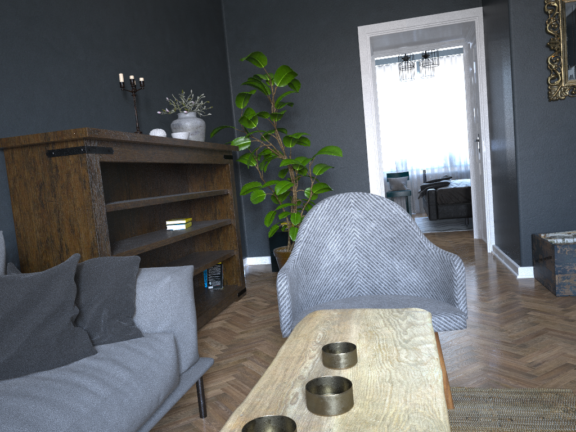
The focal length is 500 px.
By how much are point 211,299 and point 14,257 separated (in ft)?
4.95

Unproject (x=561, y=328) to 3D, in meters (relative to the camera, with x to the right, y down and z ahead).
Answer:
(1.40, 0.53, 2.55)

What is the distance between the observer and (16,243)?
223 cm

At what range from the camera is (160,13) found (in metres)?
3.76

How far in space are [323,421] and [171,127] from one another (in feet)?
9.91

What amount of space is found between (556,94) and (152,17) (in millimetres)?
2932

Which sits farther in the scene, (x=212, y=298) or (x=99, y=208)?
(x=212, y=298)

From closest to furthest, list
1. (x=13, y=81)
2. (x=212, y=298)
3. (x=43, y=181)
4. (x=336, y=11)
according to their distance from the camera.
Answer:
1. (x=43, y=181)
2. (x=13, y=81)
3. (x=212, y=298)
4. (x=336, y=11)

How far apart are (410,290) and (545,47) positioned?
2558 mm

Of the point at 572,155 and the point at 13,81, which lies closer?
the point at 13,81

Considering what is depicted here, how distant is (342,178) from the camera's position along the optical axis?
5.05 meters

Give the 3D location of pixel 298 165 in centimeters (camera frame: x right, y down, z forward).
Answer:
(9, -47, 404)

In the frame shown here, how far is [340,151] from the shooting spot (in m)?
3.75

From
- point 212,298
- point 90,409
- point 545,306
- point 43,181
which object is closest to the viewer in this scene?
point 90,409

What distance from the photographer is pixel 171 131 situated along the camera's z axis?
3.48m

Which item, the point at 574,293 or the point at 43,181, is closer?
the point at 43,181

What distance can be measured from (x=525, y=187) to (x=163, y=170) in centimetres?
261

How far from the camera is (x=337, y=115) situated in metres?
4.99

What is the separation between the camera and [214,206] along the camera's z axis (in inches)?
154

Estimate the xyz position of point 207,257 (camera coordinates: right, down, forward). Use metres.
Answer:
(-0.58, 0.24, 3.60)

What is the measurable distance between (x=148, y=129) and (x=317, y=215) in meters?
1.99

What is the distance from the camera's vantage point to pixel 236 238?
384 cm

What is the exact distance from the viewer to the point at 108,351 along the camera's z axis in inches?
60.2
